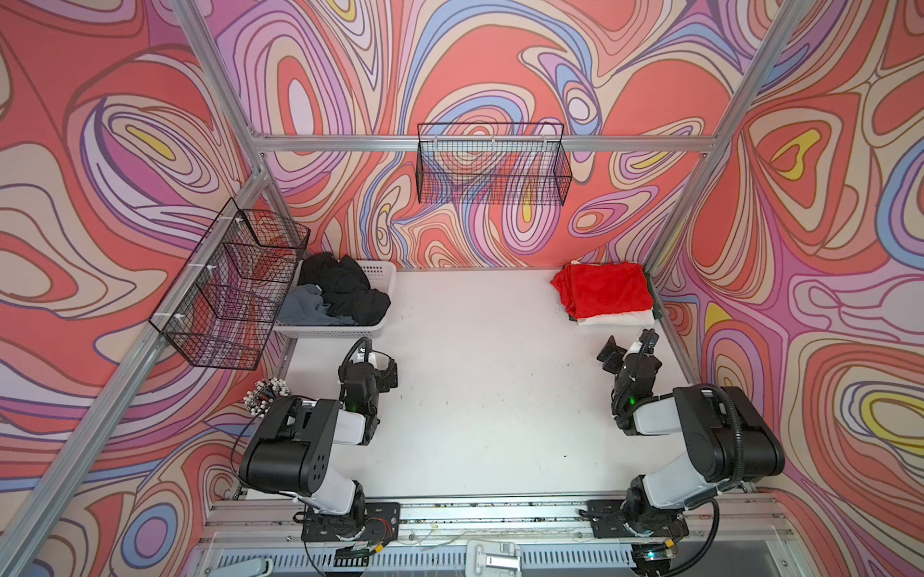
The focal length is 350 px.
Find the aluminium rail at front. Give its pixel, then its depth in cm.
(231, 524), 75.5 cm
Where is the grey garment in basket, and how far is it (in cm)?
(304, 305), 101.4 cm
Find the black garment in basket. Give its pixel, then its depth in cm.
(344, 286), 106.8 cm
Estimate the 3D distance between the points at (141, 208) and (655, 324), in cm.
126.1
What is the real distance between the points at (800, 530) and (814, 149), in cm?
76.4
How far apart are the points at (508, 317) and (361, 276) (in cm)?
49.0
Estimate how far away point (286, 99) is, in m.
0.865
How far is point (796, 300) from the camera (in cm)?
71.6
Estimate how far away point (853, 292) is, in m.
0.617
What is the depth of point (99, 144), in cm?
54.3
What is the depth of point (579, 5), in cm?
75.0
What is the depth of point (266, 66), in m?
0.810
